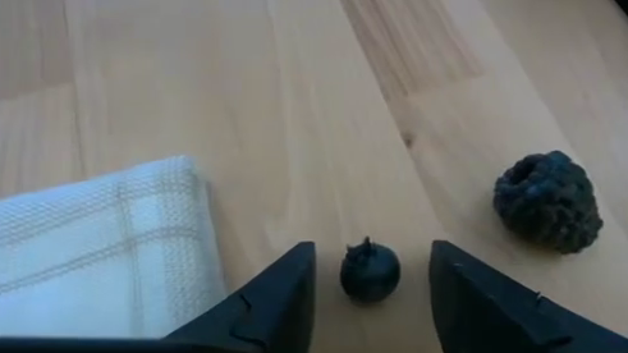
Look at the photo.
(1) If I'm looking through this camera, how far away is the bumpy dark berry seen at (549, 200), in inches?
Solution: Around 3.9 inches.
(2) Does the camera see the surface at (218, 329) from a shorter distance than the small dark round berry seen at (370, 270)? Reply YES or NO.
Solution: YES
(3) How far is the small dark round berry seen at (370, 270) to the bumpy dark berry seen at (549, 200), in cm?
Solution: My estimate is 4.8 centimeters.
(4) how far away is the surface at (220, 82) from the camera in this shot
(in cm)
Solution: 13.7 centimeters or so.
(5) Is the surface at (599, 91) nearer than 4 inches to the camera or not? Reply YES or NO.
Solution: NO
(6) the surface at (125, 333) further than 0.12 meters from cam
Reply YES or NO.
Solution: NO
